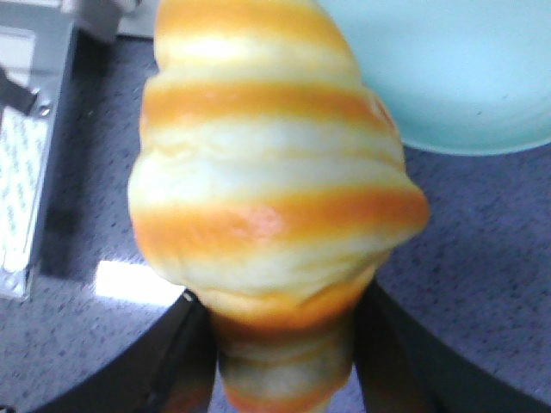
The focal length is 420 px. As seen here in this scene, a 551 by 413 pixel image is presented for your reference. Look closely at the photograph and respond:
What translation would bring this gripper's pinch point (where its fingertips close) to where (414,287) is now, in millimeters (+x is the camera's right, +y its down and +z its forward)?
(77, 19, 123)

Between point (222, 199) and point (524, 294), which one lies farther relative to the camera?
point (524, 294)

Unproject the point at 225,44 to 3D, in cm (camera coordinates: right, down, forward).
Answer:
(-0.9, -3.0, 8.5)

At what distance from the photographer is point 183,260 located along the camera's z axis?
0.08m

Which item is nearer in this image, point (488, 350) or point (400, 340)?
point (400, 340)

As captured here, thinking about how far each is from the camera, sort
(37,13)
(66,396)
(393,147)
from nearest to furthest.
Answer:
(66,396)
(393,147)
(37,13)

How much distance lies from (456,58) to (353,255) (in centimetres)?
20.5

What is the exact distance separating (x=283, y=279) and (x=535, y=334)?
0.21 meters

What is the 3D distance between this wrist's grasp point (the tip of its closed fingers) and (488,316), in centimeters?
16.9

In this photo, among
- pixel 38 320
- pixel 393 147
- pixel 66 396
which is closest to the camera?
pixel 66 396

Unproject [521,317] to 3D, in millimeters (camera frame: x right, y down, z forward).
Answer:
(135, 66, 233)

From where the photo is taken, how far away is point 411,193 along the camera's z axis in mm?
94

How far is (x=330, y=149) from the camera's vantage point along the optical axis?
84 millimetres

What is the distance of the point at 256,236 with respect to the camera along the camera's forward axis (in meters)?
0.08

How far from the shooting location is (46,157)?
225 millimetres

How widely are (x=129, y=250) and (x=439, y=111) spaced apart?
0.20 metres

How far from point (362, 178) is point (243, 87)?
30 mm

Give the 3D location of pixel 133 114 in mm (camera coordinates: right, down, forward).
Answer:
(-86, -51, 265)

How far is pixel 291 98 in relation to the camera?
8.3 cm

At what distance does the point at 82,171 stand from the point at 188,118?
20.9 cm

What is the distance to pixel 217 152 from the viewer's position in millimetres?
82

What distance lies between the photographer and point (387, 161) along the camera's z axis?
0.310 feet

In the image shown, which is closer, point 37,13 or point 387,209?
point 387,209

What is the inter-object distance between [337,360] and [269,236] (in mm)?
25

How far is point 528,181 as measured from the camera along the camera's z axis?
0.784ft

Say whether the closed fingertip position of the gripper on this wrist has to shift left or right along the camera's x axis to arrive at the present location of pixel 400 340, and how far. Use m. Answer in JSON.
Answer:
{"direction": "right", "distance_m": 0.022}

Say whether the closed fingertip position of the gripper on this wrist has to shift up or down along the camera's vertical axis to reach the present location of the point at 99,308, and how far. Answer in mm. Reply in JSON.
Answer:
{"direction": "down", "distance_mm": 35}
